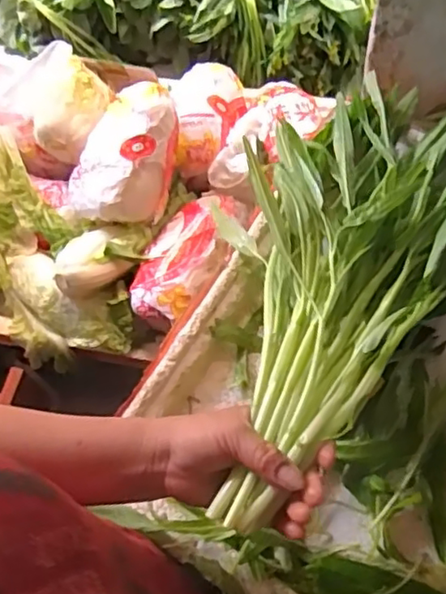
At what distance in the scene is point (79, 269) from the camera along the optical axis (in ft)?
2.436

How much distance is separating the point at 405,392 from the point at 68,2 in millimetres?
914

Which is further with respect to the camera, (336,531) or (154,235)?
(154,235)

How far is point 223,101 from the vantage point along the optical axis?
842 millimetres

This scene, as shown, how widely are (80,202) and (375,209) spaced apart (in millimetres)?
409

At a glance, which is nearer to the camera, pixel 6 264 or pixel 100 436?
pixel 100 436

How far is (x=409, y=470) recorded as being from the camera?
509 mm

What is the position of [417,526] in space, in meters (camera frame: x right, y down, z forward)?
(0.160, 0.189, 0.509)

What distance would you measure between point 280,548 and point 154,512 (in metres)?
0.105

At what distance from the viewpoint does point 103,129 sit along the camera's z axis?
763 millimetres

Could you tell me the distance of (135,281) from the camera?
29.50 inches

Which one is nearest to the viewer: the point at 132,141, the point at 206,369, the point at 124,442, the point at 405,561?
the point at 124,442

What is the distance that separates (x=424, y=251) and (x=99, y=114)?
0.484 m

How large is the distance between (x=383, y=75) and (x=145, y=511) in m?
0.494

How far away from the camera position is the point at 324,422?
0.426 meters

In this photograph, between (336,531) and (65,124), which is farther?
(65,124)

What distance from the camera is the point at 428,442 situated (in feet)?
1.692

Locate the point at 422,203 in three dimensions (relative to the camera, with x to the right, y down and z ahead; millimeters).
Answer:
(181, -85, 556)

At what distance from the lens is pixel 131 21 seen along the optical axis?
3.579 ft

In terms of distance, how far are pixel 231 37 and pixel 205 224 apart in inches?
18.61

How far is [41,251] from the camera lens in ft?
2.677

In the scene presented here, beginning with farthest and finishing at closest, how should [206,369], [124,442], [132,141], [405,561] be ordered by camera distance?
1. [132,141]
2. [206,369]
3. [405,561]
4. [124,442]

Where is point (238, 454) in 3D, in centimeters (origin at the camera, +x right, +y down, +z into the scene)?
(1.0, 10.3, 41.2)
